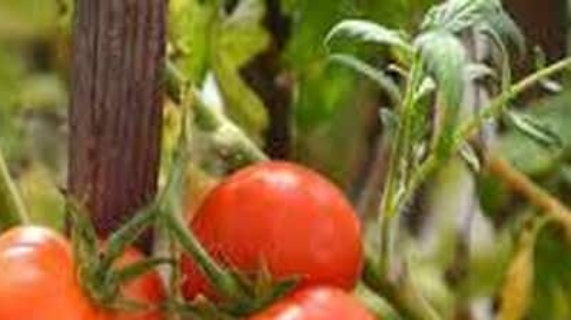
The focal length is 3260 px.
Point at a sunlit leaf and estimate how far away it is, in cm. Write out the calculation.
Position in the image: (447, 82)
Edges: (441, 32), (447, 156)
Size in pixels = sqrt((447 - 441)**2 + (156 - 32)**2) = 124 px
Real size ~ 3.5 cm
Distance = focal length * real size / size in pixels = 3260 * 3.5 / 124 = 92.0 cm
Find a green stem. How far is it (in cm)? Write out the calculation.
Position in the image: (398, 167)
Edges: (381, 266), (417, 57)
Size in pixels = sqrt((417 - 381)**2 + (266 - 57)**2) = 212 px
Real size ~ 6.3 cm
Distance = focal length * real size / size in pixels = 3260 * 6.3 / 212 = 96.9 cm
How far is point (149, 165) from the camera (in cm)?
98.0
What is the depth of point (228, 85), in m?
1.162
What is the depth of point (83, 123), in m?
0.983
